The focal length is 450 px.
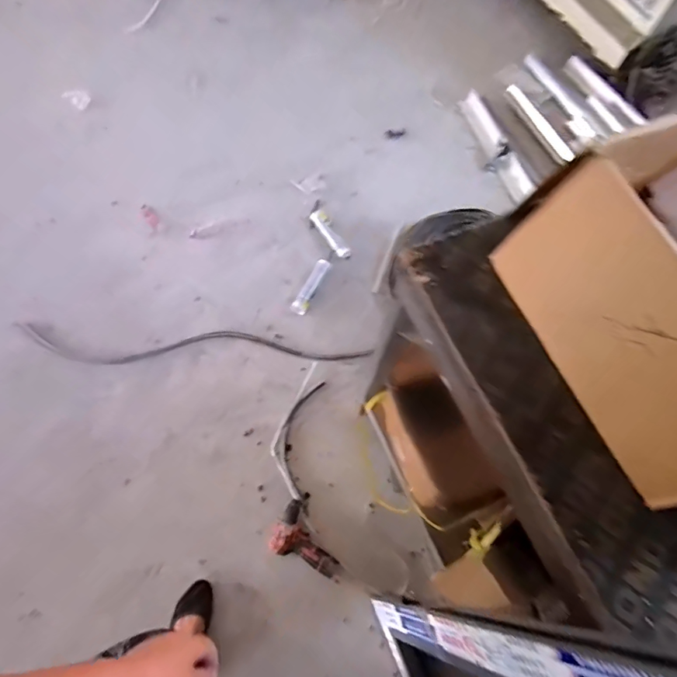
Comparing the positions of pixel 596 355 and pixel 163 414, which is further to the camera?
pixel 163 414

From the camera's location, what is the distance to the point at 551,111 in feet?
6.941

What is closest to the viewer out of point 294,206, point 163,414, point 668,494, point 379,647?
point 668,494

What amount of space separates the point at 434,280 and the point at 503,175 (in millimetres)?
1427

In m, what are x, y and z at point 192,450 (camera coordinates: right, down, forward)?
(-0.442, 0.340, 1.357)

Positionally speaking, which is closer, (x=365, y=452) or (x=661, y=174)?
(x=661, y=174)

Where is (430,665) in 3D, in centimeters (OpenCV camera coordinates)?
(24.1, 85.6, 116.9)

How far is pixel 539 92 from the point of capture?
2.143m

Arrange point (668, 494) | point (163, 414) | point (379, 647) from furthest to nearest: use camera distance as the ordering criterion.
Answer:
1. point (163, 414)
2. point (379, 647)
3. point (668, 494)

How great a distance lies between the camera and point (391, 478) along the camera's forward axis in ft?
4.522

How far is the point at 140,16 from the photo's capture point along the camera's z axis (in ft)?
7.078

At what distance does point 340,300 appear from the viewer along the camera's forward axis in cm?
160.8

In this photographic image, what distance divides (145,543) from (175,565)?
0.105 m

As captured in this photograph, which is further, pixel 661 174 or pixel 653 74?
pixel 653 74

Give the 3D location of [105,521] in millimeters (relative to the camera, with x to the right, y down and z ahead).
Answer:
(-650, 509, 1245)

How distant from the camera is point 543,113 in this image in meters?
2.101

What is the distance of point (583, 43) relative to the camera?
2239 millimetres

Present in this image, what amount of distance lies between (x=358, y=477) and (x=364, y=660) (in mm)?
470

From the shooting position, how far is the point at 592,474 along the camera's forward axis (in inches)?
23.07

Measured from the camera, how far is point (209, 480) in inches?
52.68

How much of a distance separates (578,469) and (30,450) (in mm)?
1447

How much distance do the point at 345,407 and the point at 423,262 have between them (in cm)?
81.3

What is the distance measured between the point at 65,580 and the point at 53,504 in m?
0.201
